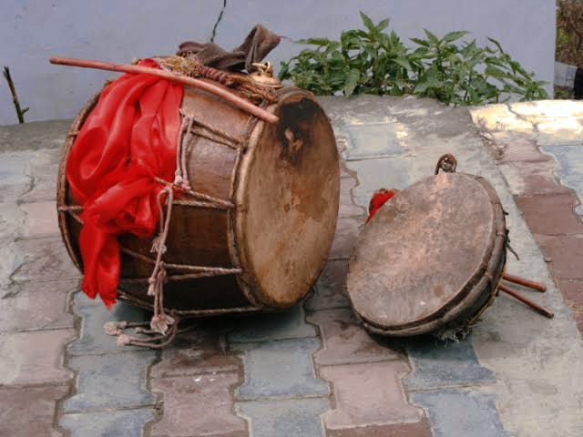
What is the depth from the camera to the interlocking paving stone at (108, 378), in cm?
321.1
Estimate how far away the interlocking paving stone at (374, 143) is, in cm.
489.8
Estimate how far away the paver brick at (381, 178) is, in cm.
453.9
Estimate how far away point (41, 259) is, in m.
3.951
